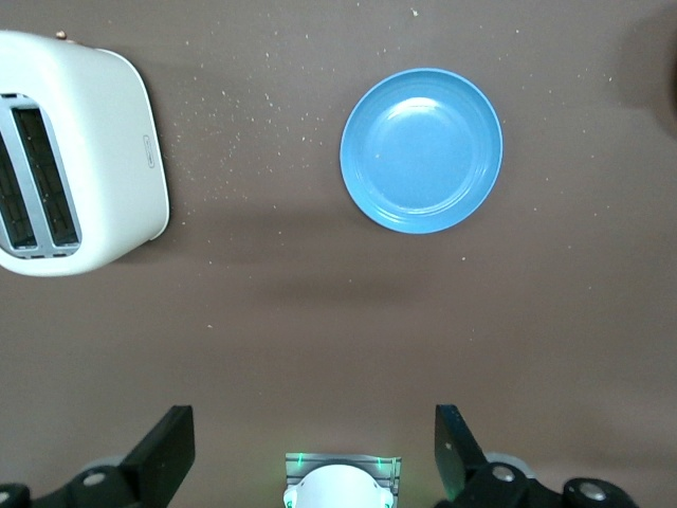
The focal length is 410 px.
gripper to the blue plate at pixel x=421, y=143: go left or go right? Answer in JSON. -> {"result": "right"}
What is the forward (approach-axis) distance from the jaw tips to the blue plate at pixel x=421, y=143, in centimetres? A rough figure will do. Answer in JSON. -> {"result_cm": 37}
